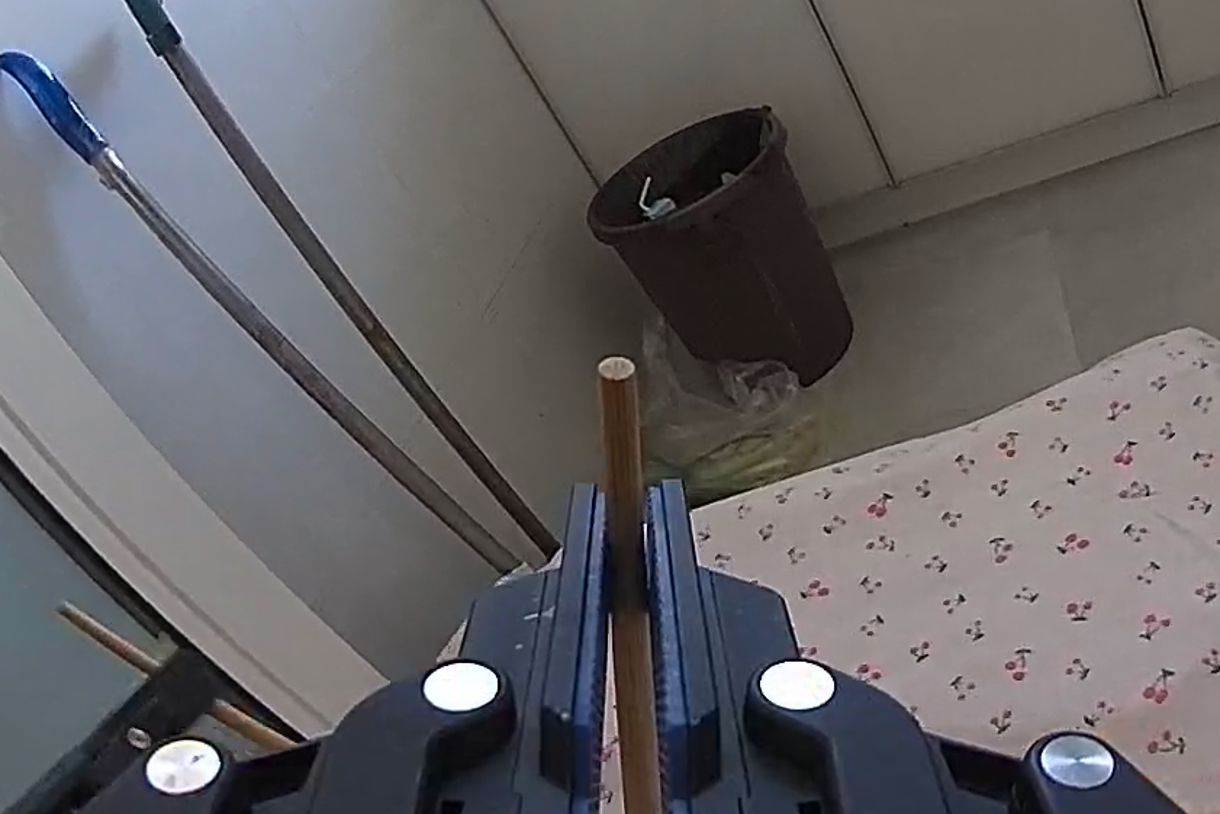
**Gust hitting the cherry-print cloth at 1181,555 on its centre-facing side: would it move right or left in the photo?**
Right

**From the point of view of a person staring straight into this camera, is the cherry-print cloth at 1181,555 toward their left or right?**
Left

